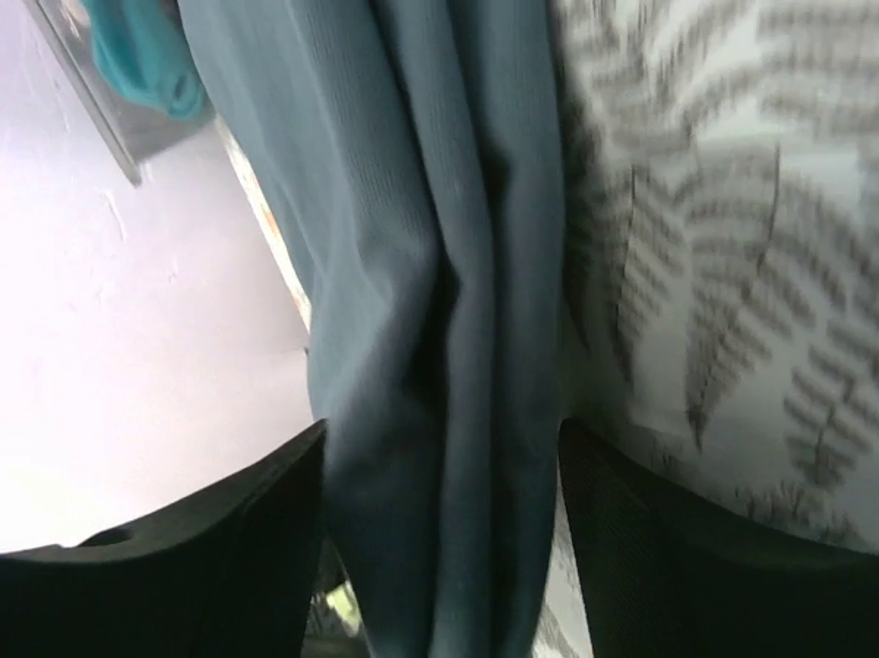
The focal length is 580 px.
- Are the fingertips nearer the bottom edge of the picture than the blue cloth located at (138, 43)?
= yes
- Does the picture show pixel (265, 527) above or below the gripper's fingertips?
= below
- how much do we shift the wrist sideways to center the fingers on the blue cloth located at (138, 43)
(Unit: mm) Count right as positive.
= -234
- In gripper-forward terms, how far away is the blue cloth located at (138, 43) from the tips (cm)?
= 36.8
